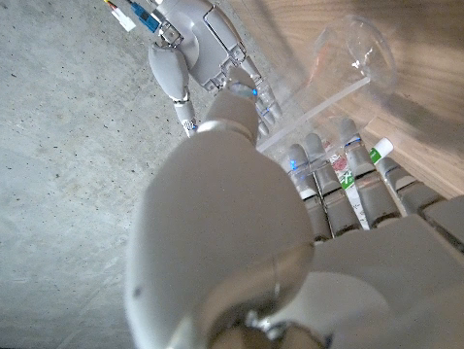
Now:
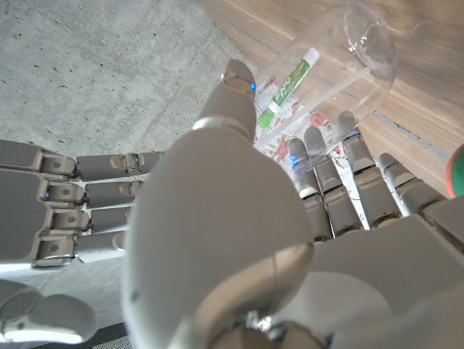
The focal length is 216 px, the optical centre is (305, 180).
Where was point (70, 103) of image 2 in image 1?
[169, 146]
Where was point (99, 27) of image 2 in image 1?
[207, 95]
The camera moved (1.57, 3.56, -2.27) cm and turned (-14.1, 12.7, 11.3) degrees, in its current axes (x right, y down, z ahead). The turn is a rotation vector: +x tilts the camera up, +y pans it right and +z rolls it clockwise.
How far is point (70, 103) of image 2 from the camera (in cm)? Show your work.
Same point in image 1: (169, 146)
Lens distortion: small, but non-square pixels can throw off triangulation
Depth by eye ≈ 61.3 cm
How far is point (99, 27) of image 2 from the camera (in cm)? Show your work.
Same point in image 1: (207, 95)
Lens distortion: small, but non-square pixels can throw off triangulation
Depth by eye ≈ 56.3 cm
